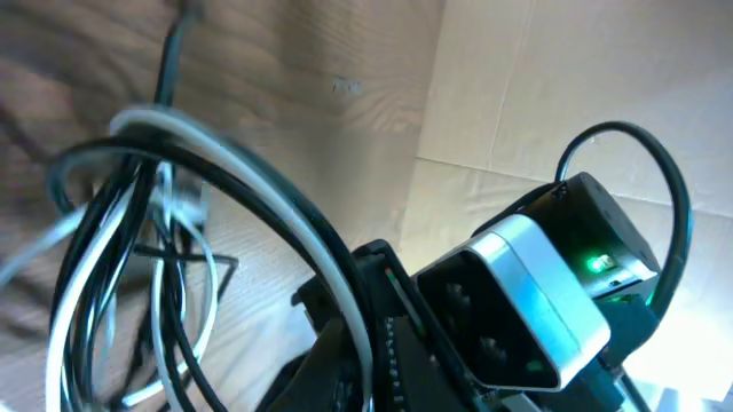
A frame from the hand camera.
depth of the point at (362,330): 0.082 m
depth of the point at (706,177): 0.755 m
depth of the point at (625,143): 0.774 m
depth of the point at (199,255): 0.235 m
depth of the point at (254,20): 0.238 m
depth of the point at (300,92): 0.314 m
